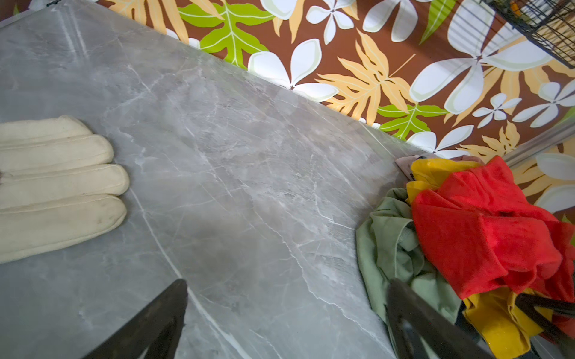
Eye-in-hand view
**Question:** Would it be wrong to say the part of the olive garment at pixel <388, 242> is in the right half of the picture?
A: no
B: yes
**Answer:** A

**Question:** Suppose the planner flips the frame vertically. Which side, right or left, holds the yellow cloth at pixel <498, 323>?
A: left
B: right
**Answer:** B

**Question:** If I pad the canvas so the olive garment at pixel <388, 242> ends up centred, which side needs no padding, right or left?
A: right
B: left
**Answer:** B

